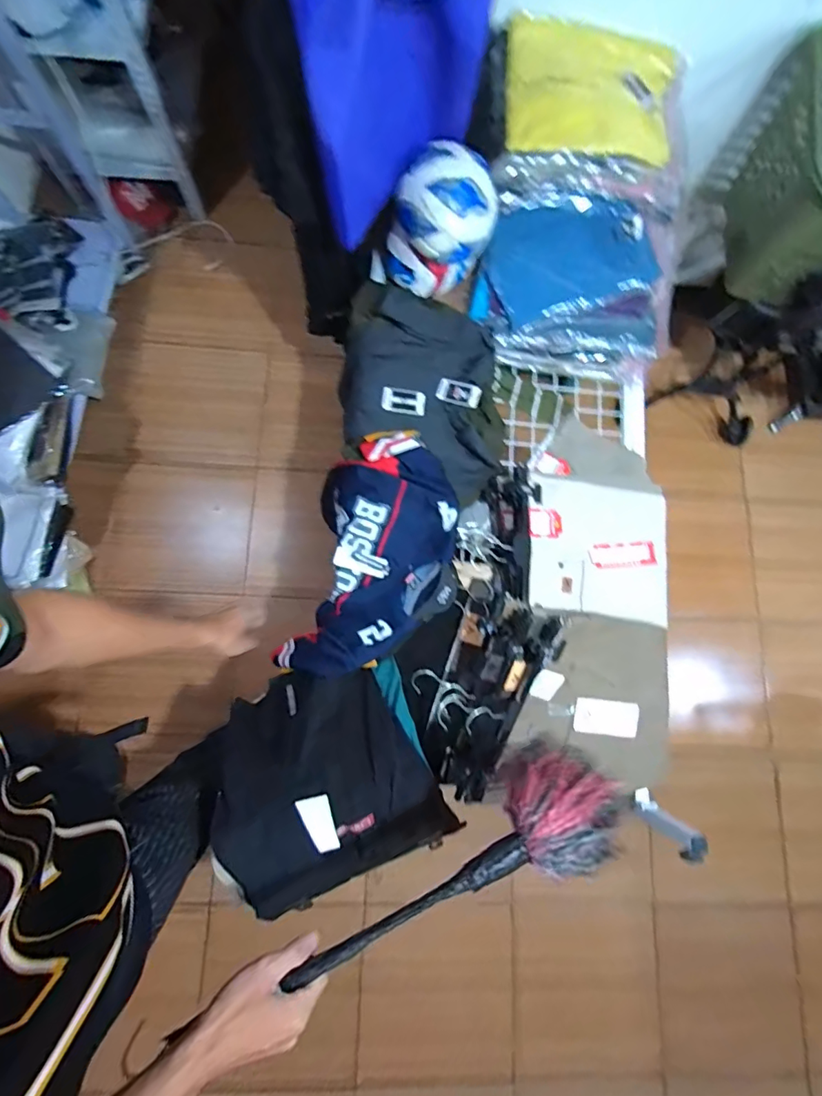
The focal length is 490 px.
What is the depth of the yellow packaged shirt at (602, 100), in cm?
100.7
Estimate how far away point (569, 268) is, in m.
1.038
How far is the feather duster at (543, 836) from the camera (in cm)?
54.6
